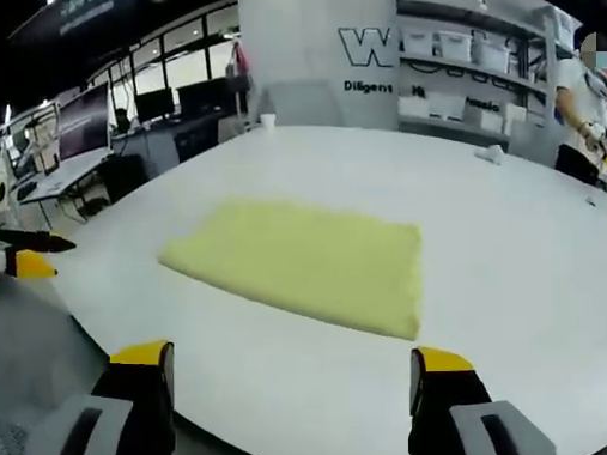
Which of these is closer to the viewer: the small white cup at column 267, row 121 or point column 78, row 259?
point column 78, row 259
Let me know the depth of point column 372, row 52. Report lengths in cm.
211.2 centimetres
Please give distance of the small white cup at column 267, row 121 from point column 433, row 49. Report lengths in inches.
66.4 inches
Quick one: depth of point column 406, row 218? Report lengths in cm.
41.8 centimetres
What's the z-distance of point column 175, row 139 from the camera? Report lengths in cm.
197.5 centimetres
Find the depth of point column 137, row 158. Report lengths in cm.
216.2 centimetres
